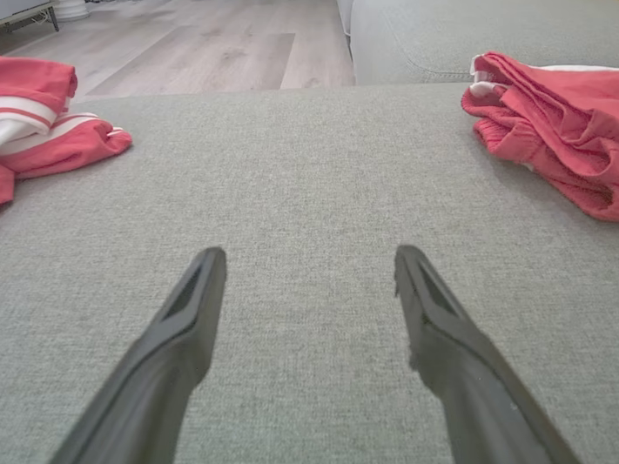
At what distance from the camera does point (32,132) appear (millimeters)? 275 millimeters.
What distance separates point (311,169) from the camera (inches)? 10.4 inches.
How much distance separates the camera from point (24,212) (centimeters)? 25.3 centimeters.
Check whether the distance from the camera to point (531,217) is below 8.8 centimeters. No.
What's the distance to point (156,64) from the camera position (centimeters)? 184.2 centimeters.
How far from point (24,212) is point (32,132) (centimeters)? 5.9 centimeters.
